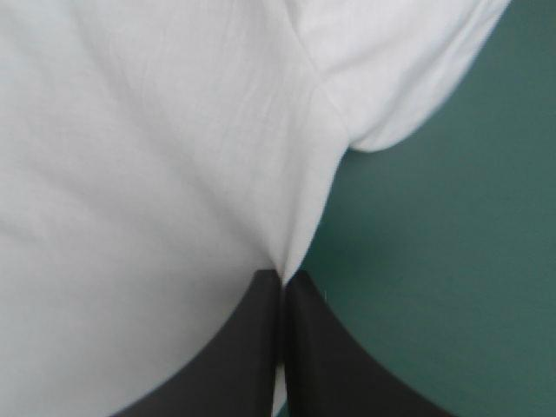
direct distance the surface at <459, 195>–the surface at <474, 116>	3.7 cm.
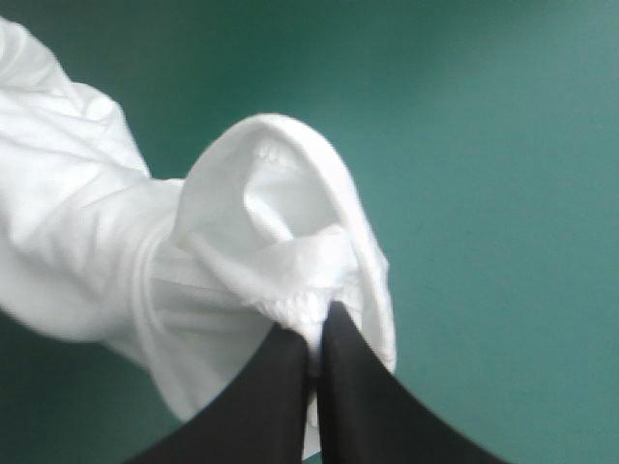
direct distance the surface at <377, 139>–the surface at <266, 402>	33.0 cm.
